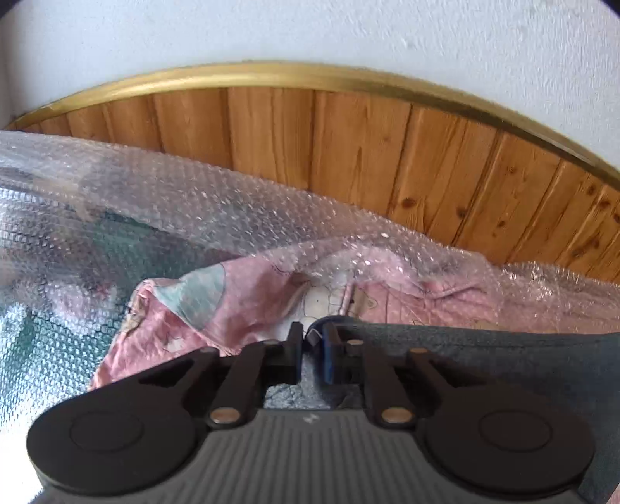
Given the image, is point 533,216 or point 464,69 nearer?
point 464,69

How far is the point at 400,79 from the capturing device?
208 mm

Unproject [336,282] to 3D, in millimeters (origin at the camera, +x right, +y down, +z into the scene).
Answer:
(28, 20, 333)

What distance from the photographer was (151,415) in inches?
2.11

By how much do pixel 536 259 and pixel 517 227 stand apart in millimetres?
75

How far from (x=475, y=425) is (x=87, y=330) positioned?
0.40 metres

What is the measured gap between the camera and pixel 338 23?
183mm

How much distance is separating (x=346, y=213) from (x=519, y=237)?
0.23 meters

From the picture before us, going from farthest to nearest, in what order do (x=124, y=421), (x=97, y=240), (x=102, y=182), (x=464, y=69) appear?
(x=97, y=240) → (x=102, y=182) → (x=464, y=69) → (x=124, y=421)

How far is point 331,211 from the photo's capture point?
0.969 feet

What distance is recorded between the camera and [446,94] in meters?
0.21

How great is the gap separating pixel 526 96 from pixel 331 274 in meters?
0.30

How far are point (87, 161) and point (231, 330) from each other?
9.36 inches

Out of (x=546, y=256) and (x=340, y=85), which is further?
(x=546, y=256)

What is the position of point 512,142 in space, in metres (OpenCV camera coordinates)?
(0.201, -0.123, 0.219)

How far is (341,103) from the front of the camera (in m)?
0.24

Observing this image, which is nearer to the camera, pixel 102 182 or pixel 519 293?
pixel 102 182

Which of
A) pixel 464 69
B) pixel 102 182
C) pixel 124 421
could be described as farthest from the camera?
pixel 102 182

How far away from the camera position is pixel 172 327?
291 mm

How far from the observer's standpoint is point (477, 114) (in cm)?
21.1

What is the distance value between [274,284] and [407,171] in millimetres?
182

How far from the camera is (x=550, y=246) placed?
0.29m

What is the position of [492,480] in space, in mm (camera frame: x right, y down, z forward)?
(34, 40, 34)
